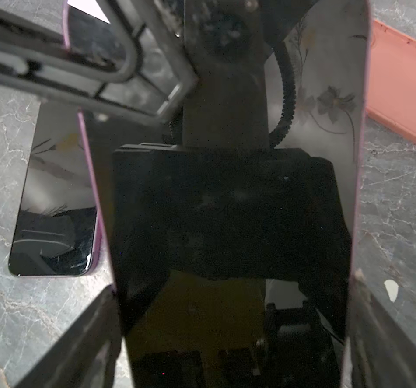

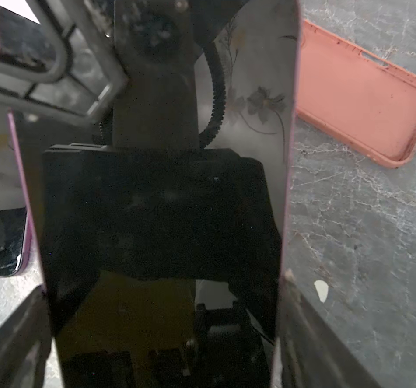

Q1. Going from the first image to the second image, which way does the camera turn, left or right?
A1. right

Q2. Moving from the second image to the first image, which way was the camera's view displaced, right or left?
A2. left

